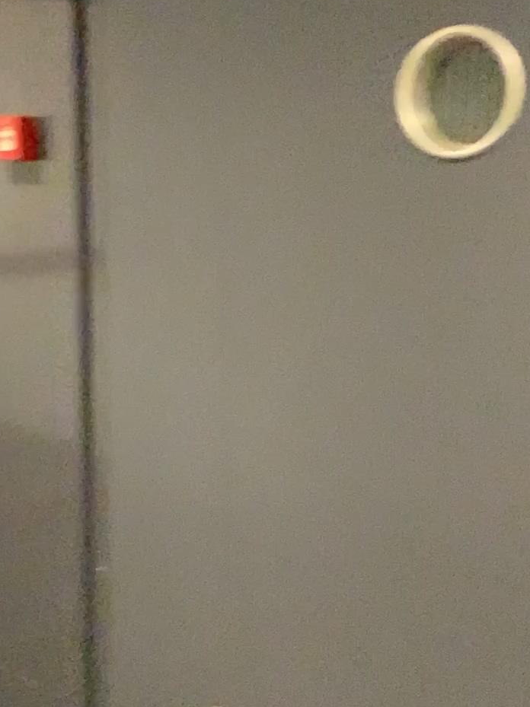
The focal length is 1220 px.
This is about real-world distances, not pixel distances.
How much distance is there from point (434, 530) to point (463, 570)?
0.07 metres

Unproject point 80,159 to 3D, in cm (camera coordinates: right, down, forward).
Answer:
(-35, -37, 230)

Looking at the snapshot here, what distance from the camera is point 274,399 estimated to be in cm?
209

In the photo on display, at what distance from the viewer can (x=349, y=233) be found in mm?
1961

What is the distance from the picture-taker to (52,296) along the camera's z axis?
7.90 feet

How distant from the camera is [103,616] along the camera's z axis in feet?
7.94

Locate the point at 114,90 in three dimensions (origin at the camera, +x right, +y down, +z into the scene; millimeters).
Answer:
(-278, -487, 2230)

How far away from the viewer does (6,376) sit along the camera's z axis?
245 cm

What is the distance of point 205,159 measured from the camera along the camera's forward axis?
2.12m

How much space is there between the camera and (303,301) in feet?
6.67

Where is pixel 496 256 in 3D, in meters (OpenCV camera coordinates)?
(0.34, -0.14, 1.81)

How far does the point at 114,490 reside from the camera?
2.36m

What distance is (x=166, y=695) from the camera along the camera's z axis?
2338 mm
